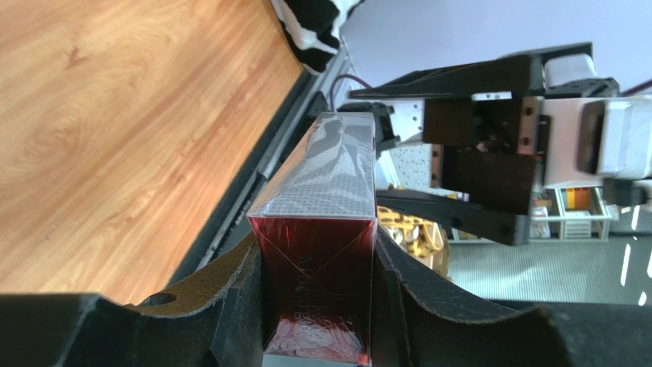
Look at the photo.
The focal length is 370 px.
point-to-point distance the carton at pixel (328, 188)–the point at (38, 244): 0.262 m
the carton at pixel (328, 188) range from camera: 0.124 m
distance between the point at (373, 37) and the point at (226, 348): 0.835 m
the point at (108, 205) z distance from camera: 0.318 m
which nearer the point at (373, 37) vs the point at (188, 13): the point at (188, 13)
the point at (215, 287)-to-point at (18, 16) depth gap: 0.187 m
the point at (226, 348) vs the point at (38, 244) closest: the point at (226, 348)
